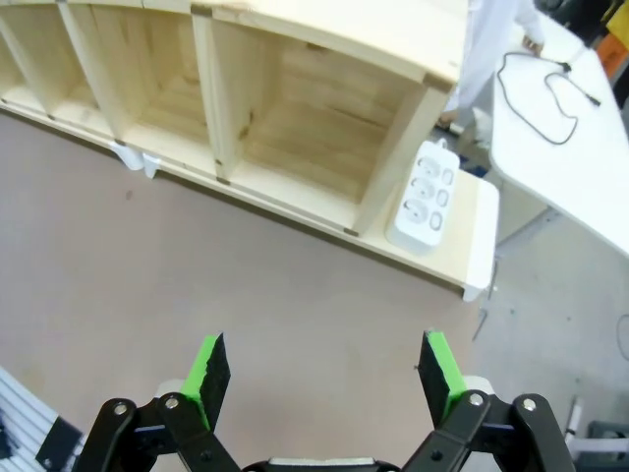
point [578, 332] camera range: 156.9 centimeters.
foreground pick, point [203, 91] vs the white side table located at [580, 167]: Point [203, 91].
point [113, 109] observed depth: 42.1 centimeters.
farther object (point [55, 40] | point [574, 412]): Point [574, 412].
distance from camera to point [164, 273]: 47.9 centimeters.
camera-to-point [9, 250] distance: 44.5 centimeters.
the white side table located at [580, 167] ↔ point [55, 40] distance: 118.0 centimeters.
